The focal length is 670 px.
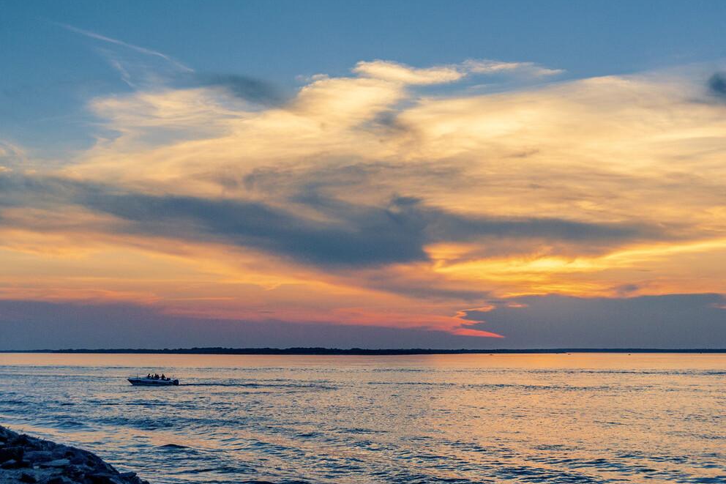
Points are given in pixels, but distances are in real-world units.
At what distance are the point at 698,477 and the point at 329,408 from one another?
44525 millimetres

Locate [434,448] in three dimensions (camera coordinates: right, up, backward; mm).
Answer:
(4727, -13664, -43562)

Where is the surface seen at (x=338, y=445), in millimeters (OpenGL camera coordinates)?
(-1627, -13694, -44563)

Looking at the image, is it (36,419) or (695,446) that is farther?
(36,419)

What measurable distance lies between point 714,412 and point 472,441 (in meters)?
36.1

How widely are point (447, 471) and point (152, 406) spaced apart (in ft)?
160

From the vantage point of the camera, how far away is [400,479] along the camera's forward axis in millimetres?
32899

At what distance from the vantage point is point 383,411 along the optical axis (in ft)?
233

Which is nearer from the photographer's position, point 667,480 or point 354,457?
point 667,480

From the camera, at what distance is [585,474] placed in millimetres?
34301

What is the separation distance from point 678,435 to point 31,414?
5848cm

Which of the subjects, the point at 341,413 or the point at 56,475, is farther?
the point at 341,413

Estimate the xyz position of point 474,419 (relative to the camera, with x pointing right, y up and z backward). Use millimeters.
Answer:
(10726, -17036, -63156)

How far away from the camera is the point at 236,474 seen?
3462 centimetres

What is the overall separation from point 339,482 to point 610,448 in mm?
21308

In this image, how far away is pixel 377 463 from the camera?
37.8m

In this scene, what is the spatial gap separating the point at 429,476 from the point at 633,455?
15.4 m

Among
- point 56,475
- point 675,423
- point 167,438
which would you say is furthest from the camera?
point 675,423

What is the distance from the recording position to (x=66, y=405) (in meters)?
75.4

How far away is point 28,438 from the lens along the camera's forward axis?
32223mm

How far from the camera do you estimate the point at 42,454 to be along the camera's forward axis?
25.2m

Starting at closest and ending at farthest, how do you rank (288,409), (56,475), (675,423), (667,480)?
(56,475) < (667,480) < (675,423) < (288,409)

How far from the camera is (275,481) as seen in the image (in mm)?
32675
